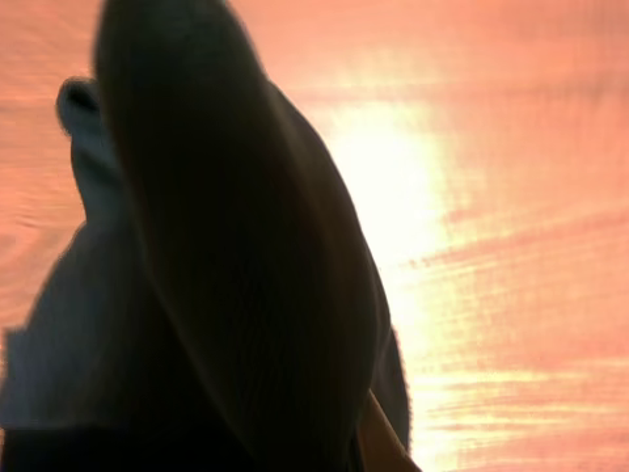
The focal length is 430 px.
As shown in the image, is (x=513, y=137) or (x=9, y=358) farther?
(x=513, y=137)

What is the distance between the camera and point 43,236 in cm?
29.2

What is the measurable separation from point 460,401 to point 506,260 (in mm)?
111

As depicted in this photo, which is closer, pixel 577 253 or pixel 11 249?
pixel 11 249

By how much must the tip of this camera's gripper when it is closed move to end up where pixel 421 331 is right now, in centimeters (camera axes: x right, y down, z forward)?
(8.1, 3.6, 21.9)

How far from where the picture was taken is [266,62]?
307 millimetres

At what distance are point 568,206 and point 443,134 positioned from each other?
112 millimetres

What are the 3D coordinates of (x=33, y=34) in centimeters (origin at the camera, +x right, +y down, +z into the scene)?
(-19.6, -14.1, 29.3)

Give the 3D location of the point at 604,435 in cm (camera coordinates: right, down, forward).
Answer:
(22.4, 15.4, 32.6)

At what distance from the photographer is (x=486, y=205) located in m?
0.320

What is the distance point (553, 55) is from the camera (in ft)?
1.071

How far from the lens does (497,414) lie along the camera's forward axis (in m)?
0.319

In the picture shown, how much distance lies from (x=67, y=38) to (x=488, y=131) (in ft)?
1.021

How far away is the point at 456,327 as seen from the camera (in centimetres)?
31.7

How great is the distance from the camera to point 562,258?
325 millimetres

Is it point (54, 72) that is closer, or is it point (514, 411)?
point (54, 72)

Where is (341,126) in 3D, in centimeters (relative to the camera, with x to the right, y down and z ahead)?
(2.0, -8.0, 31.1)

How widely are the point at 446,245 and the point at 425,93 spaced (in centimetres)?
11.4

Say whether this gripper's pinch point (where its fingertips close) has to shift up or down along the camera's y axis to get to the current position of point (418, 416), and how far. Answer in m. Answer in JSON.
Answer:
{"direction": "down", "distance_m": 0.099}

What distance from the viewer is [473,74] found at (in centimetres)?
32.1

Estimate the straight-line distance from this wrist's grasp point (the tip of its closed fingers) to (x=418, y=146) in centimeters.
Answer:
25.5

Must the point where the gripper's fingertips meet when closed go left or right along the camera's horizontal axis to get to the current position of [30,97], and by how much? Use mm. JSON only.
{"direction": "left", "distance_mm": 196}

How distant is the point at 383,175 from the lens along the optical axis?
1.029 feet

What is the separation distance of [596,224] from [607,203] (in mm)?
19
